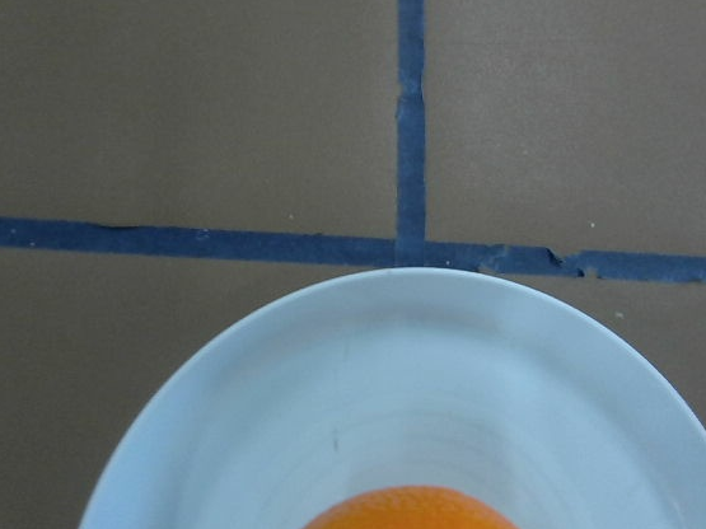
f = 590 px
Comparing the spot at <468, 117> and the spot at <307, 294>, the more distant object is the spot at <468, 117>.
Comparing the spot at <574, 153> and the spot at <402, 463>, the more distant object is the spot at <574, 153>.
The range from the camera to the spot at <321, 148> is 19.9 cm.
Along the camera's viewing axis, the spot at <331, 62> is 20.6 cm out.
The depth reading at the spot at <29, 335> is 18.0 cm.
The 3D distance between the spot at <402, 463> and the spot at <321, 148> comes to 10.5 cm.
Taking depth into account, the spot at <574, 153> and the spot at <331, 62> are 9.1 cm apart.
